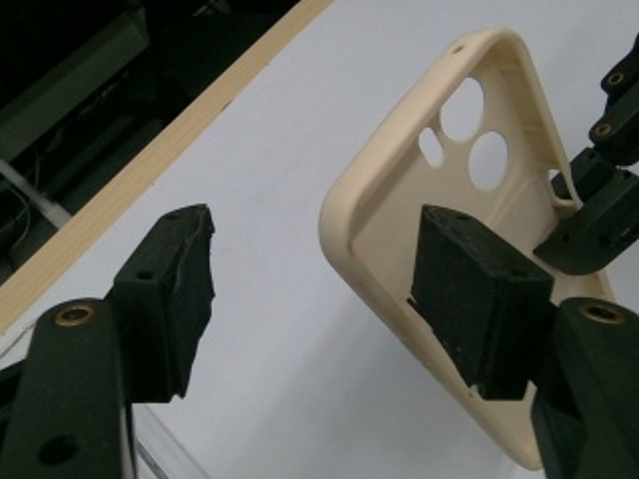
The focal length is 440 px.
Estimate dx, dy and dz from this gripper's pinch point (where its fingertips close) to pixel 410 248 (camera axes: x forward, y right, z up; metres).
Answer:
(0.015, 0.024, -0.001)

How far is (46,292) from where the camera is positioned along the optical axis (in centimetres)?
39.7

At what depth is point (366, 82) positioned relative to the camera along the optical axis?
44.2 centimetres

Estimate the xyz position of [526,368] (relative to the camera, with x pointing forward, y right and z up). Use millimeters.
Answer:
(79, 36, -23)

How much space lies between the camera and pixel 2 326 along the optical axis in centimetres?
41.1

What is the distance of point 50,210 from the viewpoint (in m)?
1.547

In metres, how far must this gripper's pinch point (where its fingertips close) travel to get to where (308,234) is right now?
0.237

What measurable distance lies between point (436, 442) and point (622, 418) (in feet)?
0.682

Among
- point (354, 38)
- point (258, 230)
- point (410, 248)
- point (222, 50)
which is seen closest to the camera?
point (410, 248)

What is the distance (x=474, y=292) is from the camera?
3.13 inches

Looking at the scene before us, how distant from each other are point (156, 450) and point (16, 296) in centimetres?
27.7

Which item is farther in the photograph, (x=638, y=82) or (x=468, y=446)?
(x=468, y=446)

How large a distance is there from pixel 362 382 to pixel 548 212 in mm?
154

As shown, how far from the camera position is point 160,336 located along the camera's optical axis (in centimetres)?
7.6

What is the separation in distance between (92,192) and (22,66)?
1.681 ft

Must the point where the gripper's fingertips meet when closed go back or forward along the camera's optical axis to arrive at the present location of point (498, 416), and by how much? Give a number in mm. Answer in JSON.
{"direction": "forward", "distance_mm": 46}

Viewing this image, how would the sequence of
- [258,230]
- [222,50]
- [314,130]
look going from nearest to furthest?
1. [258,230]
2. [314,130]
3. [222,50]

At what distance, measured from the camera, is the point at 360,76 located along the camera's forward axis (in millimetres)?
451

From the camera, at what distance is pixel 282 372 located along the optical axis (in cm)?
28.5

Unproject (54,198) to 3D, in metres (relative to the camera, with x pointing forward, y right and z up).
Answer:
(1.664, -1.065, 0.165)

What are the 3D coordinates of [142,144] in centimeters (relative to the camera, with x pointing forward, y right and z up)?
(170.1, -71.5, 38.4)

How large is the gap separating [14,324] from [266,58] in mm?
426

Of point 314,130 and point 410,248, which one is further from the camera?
point 314,130

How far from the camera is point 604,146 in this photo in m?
0.168

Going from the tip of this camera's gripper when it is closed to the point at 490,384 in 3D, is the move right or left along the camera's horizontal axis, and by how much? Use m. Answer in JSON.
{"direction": "right", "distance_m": 0.029}

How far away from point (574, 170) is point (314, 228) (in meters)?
0.208
